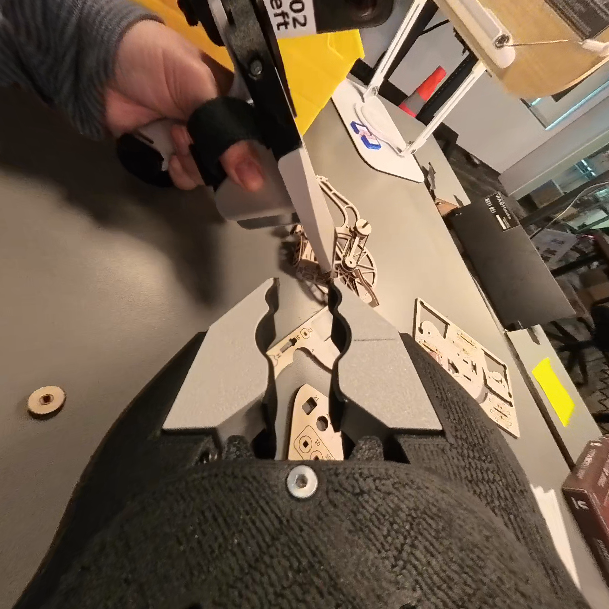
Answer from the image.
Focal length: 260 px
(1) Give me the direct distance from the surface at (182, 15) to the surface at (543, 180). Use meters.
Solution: 5.680
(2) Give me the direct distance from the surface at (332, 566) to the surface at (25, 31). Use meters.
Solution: 0.226
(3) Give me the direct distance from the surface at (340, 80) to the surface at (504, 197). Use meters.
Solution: 5.081
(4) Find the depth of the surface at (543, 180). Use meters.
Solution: 4.008
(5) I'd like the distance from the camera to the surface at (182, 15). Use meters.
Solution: 0.189
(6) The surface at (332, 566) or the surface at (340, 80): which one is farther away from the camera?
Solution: surface at (340, 80)
